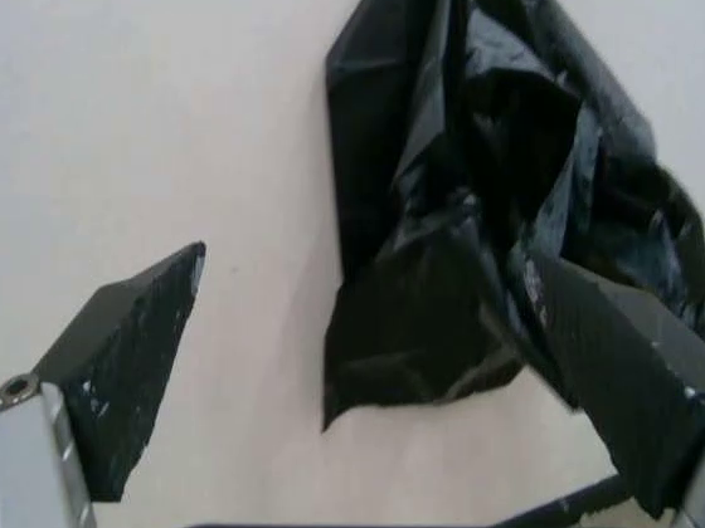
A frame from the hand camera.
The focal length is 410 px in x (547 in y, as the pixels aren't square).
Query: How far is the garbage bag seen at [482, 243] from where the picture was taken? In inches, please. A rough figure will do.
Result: 13 in.
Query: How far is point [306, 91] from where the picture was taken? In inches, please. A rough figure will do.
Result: 16 in.
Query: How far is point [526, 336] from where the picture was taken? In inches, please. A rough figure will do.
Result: 13 in.
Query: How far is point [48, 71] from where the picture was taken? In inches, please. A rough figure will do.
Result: 13 in.
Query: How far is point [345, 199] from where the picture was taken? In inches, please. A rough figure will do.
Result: 17 in.
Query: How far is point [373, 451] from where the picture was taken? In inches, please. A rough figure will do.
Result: 23 in.
